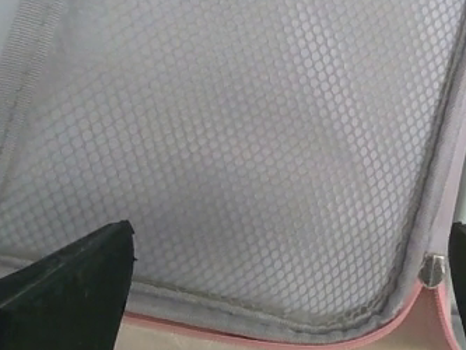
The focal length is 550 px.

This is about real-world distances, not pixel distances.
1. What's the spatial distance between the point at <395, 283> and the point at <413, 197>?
1.4 inches
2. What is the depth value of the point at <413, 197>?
8.2 inches
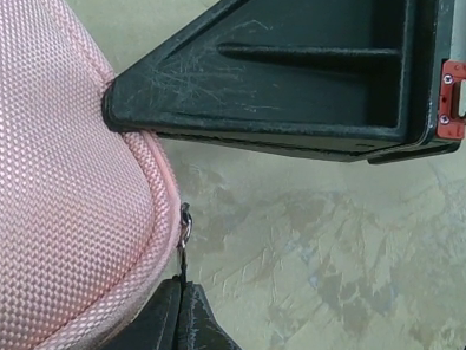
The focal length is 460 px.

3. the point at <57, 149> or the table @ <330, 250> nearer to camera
The point at <57, 149>
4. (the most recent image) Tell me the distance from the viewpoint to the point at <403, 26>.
5.0 inches
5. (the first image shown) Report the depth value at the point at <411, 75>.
7.9 inches
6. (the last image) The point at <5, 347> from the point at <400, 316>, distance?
11.7 inches
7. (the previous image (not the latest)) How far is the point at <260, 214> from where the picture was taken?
7.9 inches
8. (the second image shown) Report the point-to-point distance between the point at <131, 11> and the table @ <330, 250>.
7.5 inches
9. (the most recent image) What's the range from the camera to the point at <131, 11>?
10.7 inches
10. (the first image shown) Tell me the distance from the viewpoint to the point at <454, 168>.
8.2 inches
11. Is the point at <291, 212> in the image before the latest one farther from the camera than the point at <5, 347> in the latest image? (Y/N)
Y
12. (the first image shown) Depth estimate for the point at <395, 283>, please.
8.3 inches
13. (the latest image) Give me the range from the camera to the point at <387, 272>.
13.2 inches
